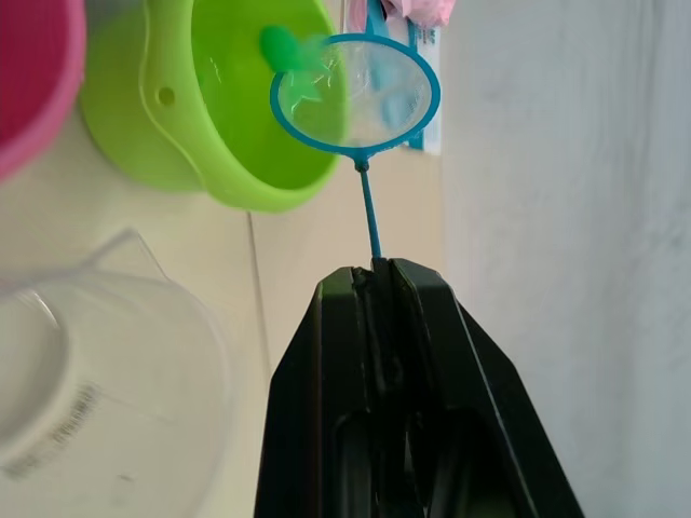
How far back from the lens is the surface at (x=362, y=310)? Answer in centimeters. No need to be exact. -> About 7cm.
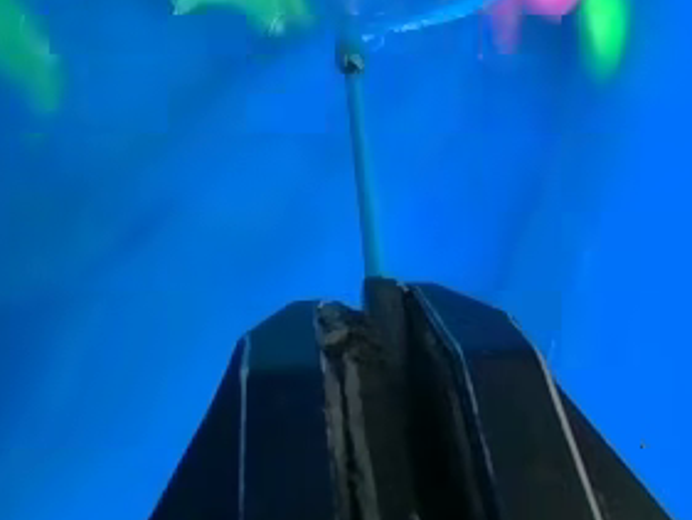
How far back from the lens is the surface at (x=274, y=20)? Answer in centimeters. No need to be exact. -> About 17cm.
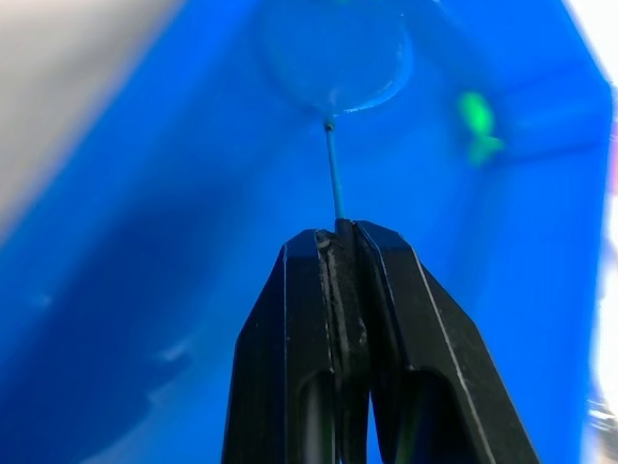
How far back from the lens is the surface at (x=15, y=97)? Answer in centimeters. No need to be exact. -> About 12cm.
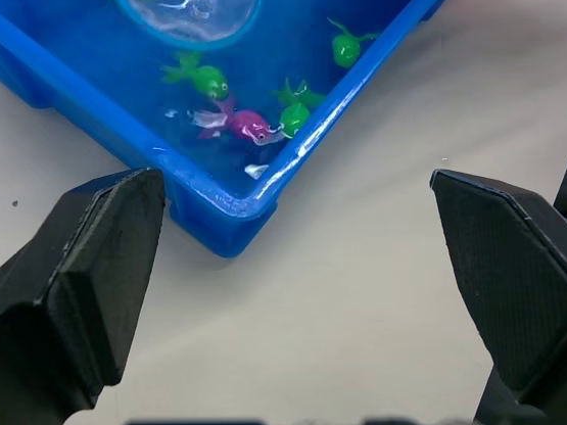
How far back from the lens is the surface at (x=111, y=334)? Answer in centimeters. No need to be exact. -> About 7cm.
